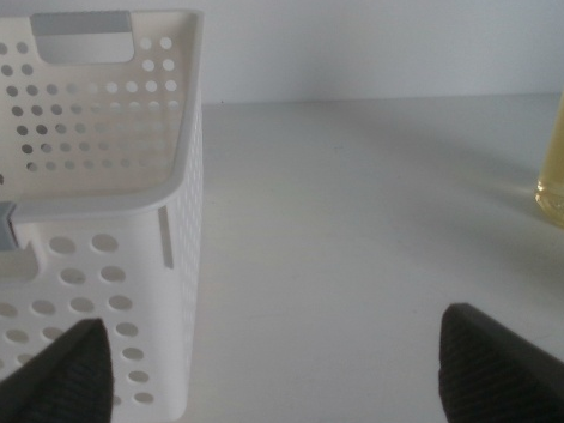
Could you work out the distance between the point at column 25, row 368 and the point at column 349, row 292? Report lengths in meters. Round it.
0.28 m
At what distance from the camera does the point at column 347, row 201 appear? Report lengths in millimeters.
447 mm
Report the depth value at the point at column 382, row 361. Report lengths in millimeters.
305 mm
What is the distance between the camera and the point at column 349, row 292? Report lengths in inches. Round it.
14 in
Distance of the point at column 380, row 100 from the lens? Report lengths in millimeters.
631 mm
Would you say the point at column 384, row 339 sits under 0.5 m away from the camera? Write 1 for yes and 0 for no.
1
